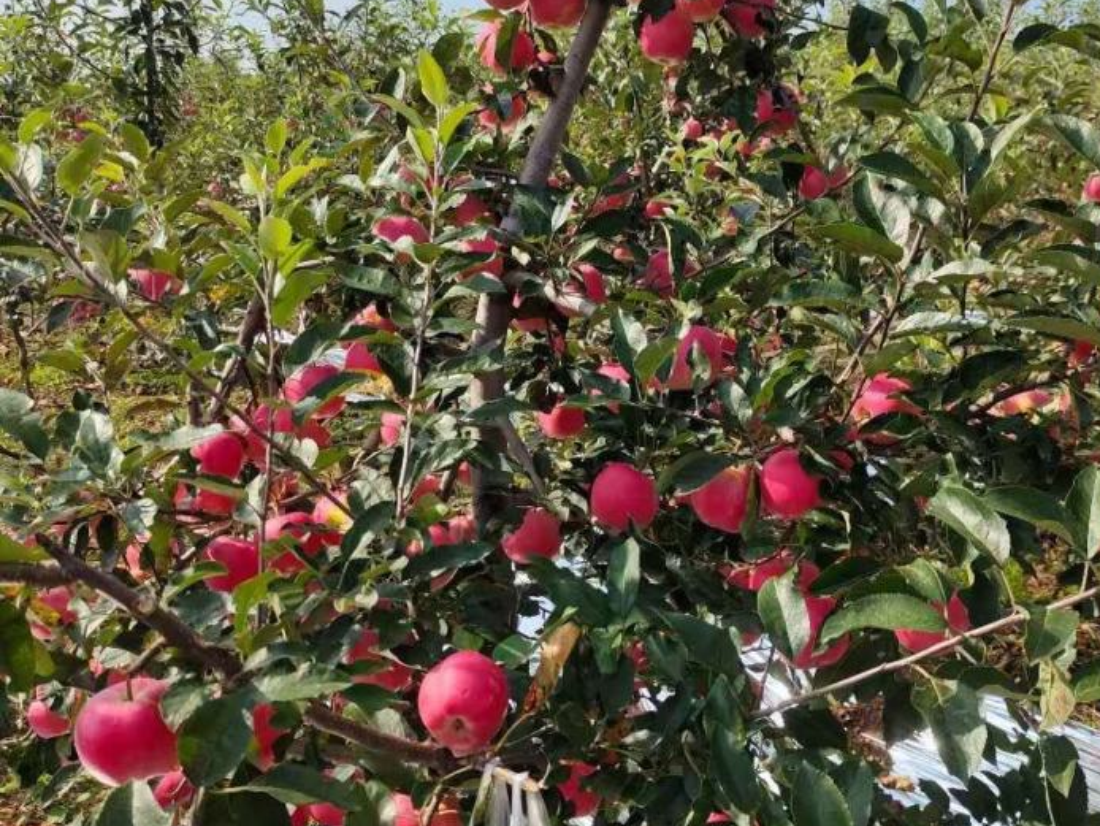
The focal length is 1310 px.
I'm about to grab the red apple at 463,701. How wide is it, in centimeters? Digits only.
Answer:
7.8
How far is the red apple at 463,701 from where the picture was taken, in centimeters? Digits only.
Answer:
97.1
